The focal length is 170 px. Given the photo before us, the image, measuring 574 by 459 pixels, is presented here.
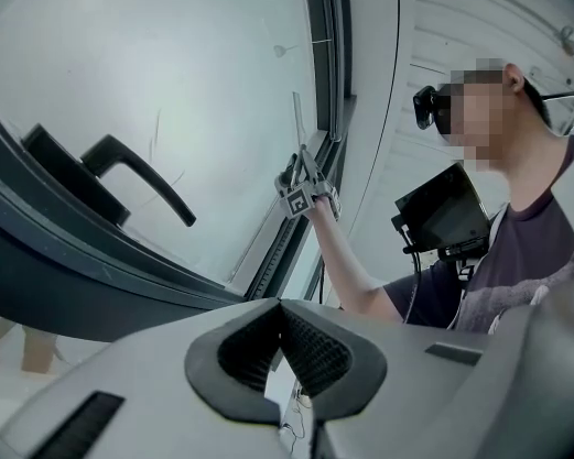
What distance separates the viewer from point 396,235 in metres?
2.540

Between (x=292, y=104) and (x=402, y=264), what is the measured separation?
3.860 metres

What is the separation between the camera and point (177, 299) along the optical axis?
0.163 m

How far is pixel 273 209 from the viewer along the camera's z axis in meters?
0.506

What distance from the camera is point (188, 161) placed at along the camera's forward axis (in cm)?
20.3

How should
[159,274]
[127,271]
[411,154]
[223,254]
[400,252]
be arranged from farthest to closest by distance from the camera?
[400,252] > [411,154] > [223,254] > [159,274] > [127,271]

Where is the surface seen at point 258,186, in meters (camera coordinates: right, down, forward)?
(-0.072, -0.109, 0.408)

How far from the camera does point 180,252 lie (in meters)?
0.239

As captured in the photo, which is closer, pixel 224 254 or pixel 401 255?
pixel 224 254

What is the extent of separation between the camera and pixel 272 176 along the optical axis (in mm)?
465

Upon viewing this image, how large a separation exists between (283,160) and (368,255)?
11.325ft

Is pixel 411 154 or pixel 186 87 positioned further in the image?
pixel 411 154

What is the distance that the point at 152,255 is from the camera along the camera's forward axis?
0.145 meters

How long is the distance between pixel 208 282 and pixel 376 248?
334.8 cm

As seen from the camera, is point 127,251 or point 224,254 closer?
point 127,251

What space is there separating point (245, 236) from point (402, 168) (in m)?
1.989

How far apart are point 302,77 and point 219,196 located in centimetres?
48.5

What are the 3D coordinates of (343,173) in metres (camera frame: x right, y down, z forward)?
(0.614, -0.604, 1.704)

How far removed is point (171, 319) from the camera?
0.570 feet

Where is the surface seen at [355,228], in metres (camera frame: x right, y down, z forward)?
(1.133, -0.011, 2.670)

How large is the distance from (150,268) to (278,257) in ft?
1.107

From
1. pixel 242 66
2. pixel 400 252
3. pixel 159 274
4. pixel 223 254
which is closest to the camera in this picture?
pixel 159 274

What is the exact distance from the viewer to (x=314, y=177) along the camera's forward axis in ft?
1.271
